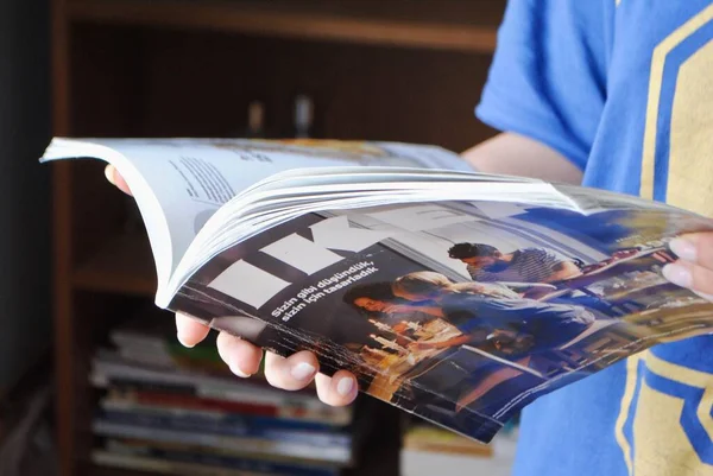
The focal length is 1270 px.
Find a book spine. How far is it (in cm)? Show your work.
Location: (224, 443)
Edges: (93, 426), (349, 457)
Apparent size = sqrt((349 - 93)^2 + (457 - 426)^2) = 258 px
Actual size: about 27.0 cm
Depth = focal length * actual size / apparent size = 1270 * 27.0 / 258 = 132.9 cm
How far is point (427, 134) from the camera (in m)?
1.385
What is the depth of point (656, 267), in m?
0.728
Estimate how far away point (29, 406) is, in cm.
132.9
